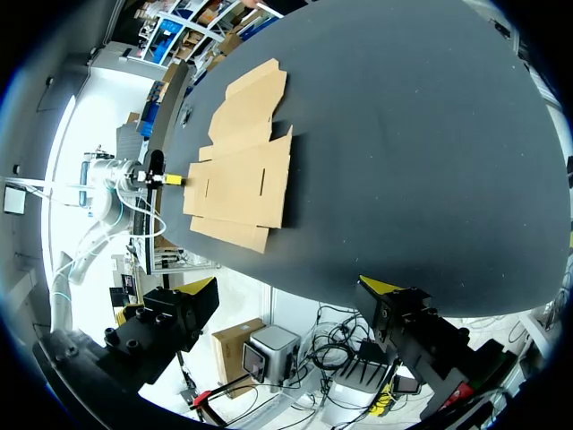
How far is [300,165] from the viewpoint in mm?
251

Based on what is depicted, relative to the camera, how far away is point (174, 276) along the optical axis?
103.43 inches

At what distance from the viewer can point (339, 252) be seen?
0.207 metres

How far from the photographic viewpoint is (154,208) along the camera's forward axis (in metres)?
1.189

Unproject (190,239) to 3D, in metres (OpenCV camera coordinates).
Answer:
(-0.268, 0.065, 0.461)

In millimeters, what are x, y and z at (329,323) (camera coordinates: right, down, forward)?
(215, 579, 877)

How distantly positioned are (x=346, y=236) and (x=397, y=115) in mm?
157

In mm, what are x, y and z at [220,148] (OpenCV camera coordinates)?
(-156, -154, 393)

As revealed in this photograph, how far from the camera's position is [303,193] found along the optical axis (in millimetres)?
244

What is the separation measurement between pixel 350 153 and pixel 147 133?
2.615 metres

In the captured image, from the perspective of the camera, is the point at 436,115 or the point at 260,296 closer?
the point at 436,115

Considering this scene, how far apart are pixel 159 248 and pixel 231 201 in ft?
4.747

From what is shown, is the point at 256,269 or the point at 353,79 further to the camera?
the point at 256,269

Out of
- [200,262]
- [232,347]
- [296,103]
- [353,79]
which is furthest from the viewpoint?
[200,262]

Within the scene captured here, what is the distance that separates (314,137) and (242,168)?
0.153 meters

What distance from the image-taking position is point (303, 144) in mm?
250

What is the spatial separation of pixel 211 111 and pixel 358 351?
46.79 inches

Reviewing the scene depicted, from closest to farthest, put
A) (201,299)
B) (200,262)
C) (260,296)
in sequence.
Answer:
1. (201,299)
2. (260,296)
3. (200,262)

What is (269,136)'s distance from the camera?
0.293m

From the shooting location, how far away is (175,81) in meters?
1.483

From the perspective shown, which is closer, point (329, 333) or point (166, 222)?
point (166, 222)

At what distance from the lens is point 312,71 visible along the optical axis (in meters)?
0.247

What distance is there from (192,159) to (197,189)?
0.133 metres
